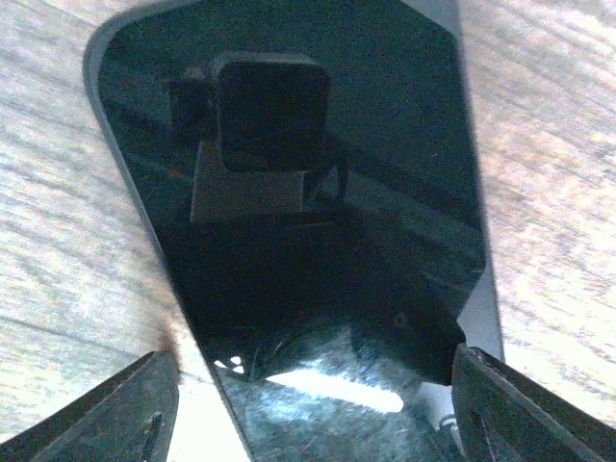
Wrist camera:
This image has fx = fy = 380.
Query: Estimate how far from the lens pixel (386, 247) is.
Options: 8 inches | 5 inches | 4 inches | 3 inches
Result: 4 inches
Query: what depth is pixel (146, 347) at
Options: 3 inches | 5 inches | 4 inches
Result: 4 inches
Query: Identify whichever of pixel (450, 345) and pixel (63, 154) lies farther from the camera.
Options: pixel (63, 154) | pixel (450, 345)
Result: pixel (450, 345)
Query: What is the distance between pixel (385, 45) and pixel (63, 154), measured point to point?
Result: 3 inches
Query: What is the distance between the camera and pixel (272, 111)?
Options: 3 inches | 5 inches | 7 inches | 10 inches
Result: 3 inches
